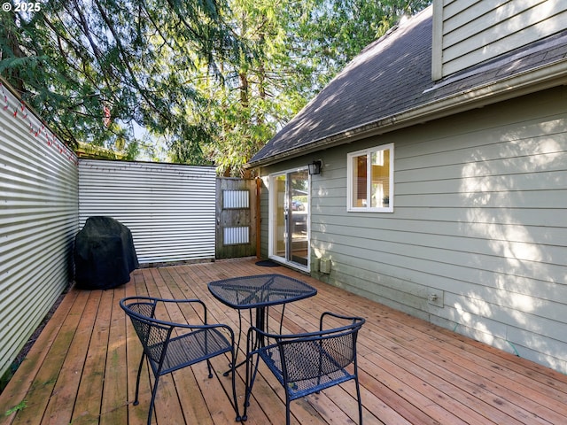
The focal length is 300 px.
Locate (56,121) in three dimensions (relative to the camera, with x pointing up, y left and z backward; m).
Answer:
(1.37, 3.42, -4.50)

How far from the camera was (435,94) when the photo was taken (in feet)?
9.68

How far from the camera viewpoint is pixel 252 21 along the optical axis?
9203 millimetres

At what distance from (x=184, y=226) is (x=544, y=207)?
19.5 feet

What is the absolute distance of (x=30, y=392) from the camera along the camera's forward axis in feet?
6.64

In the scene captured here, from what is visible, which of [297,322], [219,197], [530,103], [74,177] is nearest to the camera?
[530,103]

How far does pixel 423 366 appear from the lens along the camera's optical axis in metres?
2.38

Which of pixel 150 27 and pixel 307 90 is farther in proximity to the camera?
pixel 307 90

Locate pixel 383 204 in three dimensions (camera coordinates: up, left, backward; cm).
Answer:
(10, -131, -394)

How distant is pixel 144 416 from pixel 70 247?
13.6 ft

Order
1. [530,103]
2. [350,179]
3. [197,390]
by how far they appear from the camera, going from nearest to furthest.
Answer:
1. [197,390]
2. [530,103]
3. [350,179]

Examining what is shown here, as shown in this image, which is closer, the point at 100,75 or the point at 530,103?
the point at 530,103

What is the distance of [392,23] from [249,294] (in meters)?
12.9

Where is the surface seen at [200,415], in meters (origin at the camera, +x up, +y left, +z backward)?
(-1.24, 0.50, -1.82)

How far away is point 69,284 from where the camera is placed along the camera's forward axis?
4.68m

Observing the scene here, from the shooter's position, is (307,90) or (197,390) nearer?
(197,390)

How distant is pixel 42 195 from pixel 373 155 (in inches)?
159

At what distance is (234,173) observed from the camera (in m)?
11.1

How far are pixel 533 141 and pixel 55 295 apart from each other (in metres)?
5.41

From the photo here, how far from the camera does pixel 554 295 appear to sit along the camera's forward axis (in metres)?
2.32

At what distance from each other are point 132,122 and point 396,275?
4.74 m

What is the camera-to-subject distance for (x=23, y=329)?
2621mm

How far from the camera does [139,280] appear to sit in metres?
5.21
